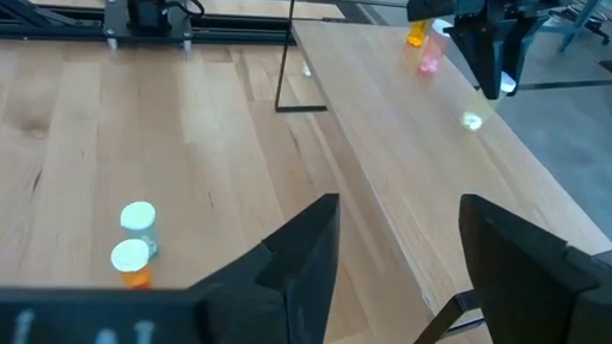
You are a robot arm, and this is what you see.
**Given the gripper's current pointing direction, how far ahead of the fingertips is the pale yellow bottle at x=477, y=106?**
About 336 millimetres.

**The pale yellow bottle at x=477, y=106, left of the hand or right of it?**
Right.

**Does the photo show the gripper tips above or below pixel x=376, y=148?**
Below.

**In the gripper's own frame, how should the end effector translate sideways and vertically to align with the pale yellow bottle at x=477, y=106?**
Right: 123 millimetres and down: 52 millimetres.

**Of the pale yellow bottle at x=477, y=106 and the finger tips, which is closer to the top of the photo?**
The pale yellow bottle at x=477, y=106.

